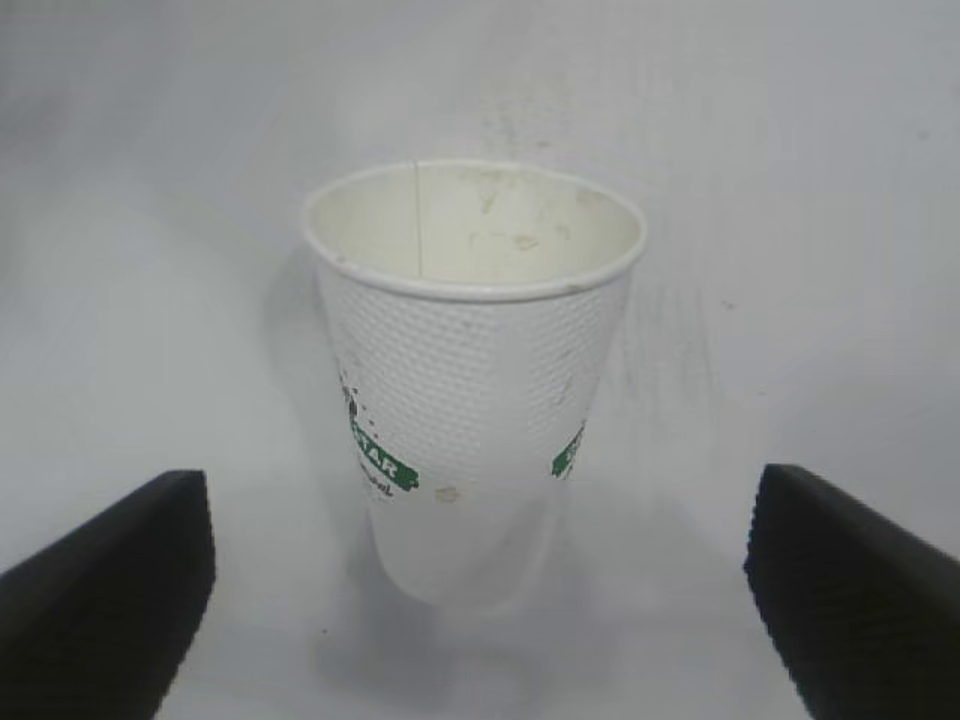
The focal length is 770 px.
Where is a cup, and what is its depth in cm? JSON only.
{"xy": [491, 390], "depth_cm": 17.9}
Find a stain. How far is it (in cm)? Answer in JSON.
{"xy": [447, 494], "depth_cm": 20.1}
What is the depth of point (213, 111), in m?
0.241
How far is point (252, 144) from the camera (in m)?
0.243
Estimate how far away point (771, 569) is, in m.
0.117
